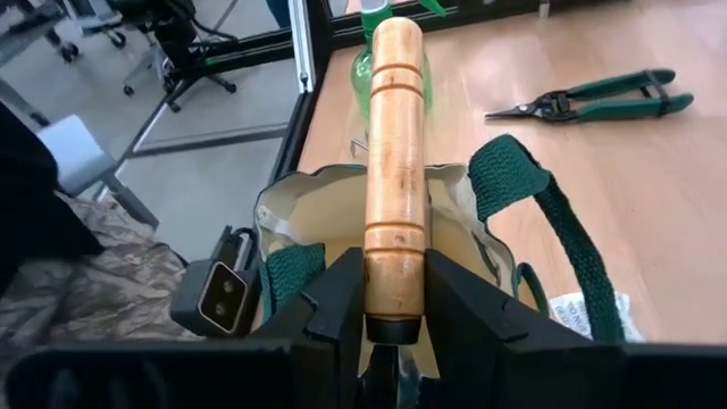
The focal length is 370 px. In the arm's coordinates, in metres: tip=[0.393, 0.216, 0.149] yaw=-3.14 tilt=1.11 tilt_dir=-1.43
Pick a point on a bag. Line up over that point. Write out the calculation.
Bag: at (340, 216)
Where the gripper would land: (397, 265)
Gap right in the picture ≈ -0.033 m
Gap up in the picture ≈ 0.056 m
Picture right, in the arm's axes = (cos(yaw), sin(yaw)) = (cos(-3.14), sin(-3.14)) = (-1.000, -0.002)
Picture up, in the arm's axes = (-sin(yaw), cos(yaw)) = (0.002, -1.000)
Move = gap right × picture right + gap up × picture up = -0.033 × (-1.000, -0.002) + 0.056 × (0.002, -1.000) = (0.033, -0.056) m
New position = tip + move = (0.393, 0.216) + (0.033, -0.056) = (0.426, 0.160) m
Distance to move = √(0.033² + (-0.056)²) = 0.065 m
Lined up before the move (within 0.02 m)? 0.065 ≥ 0.02, so no
